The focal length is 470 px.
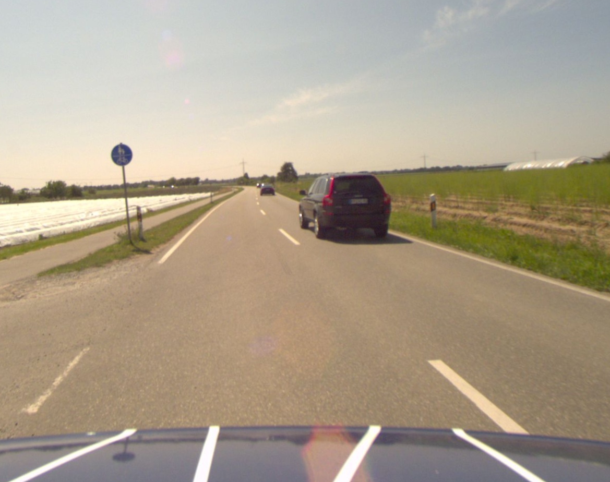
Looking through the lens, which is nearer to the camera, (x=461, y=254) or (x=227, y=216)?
(x=461, y=254)

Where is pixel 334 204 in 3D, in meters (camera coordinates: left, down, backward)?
(-0.55, -0.82, -10.78)

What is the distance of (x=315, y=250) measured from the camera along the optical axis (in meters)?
11.8

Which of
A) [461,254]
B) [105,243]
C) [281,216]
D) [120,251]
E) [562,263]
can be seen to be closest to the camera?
[562,263]

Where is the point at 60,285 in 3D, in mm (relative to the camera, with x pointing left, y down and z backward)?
(4537, 841, -8193)

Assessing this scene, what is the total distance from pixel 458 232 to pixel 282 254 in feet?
18.7

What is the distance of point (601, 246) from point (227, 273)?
8880mm

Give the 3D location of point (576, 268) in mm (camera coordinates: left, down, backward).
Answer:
(-4556, 417, -9467)

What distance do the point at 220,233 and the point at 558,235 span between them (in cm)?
945

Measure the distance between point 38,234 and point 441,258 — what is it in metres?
18.5

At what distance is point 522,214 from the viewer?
19.6 m

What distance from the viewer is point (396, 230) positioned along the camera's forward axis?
1034 centimetres

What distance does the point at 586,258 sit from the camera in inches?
410

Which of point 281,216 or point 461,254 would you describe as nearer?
point 461,254

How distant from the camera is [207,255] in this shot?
1109 centimetres

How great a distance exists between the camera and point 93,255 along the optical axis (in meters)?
12.6

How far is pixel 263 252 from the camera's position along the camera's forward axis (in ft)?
37.5

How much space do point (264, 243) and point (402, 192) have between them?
14.0 feet

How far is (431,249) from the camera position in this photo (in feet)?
39.5

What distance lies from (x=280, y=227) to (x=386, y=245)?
5.87m

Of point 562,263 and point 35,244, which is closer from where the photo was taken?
point 562,263

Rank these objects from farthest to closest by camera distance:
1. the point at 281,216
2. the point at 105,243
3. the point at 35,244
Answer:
1. the point at 281,216
2. the point at 35,244
3. the point at 105,243

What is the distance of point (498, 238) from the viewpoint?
13298 millimetres
